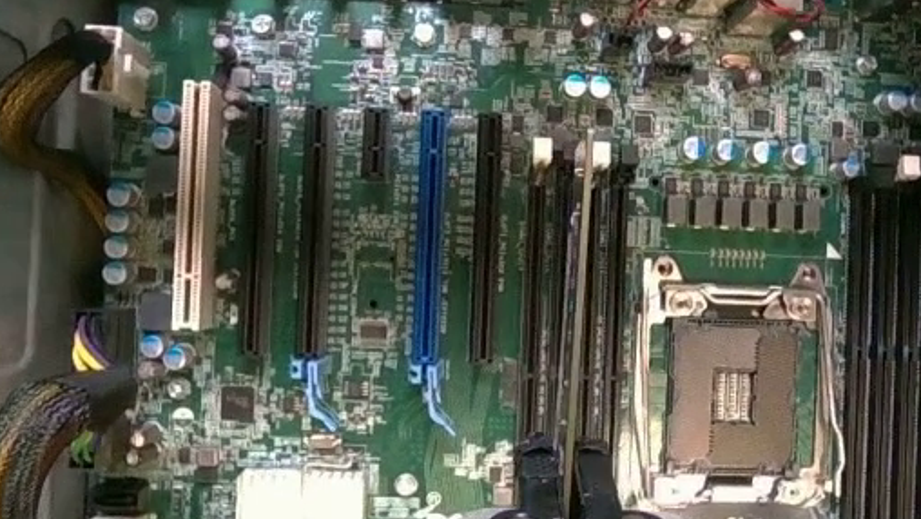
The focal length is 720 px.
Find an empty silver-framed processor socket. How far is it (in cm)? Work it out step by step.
Position in the image: (731, 385)
Endpoints: (727, 501), (741, 285)
Size in the image = √((741 − 727)² + (501 − 285)²) = 216 px
True size ≈ 8.0 cm
Depth = focal length × true size ÷ size in the image = 720 × 8.0 ÷ 216 = 26.7 cm
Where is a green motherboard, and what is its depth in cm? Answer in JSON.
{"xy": [361, 276], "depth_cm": 26.1}
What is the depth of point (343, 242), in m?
0.26
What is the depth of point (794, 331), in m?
0.27
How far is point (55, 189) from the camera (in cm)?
23.4
